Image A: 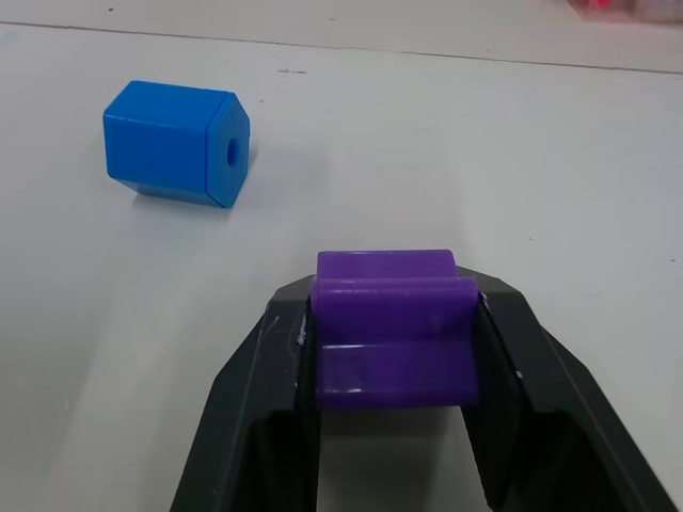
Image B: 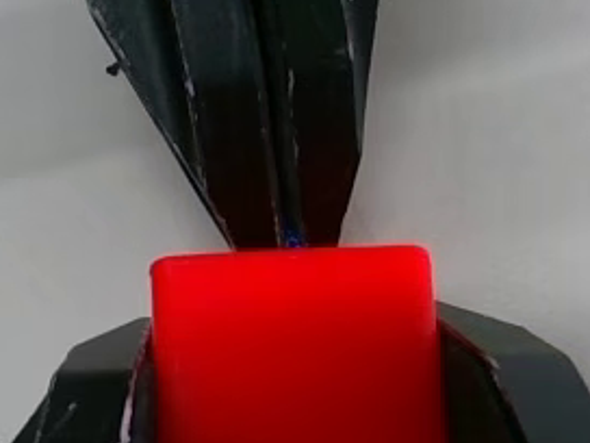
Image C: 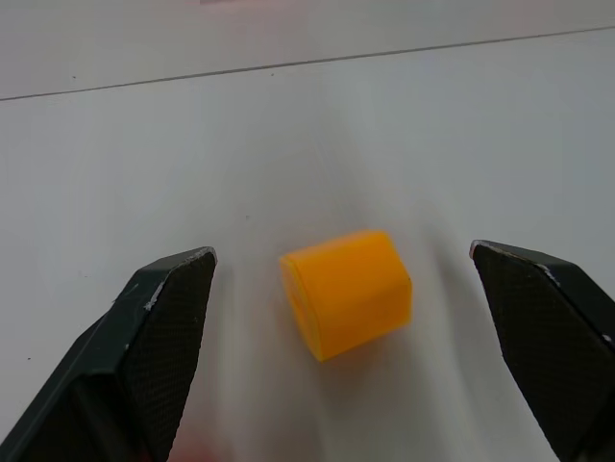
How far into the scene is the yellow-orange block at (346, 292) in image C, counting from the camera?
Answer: 9.6 centimeters, roughly.
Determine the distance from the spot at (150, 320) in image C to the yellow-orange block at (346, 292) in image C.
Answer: 4.9 centimeters or so.
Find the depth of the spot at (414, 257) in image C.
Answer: Close to 13.2 centimeters.
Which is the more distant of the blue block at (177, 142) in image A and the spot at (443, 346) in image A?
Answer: It would be the blue block at (177, 142) in image A.
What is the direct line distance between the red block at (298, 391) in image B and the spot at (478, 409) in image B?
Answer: It comes to 1.7 centimeters.
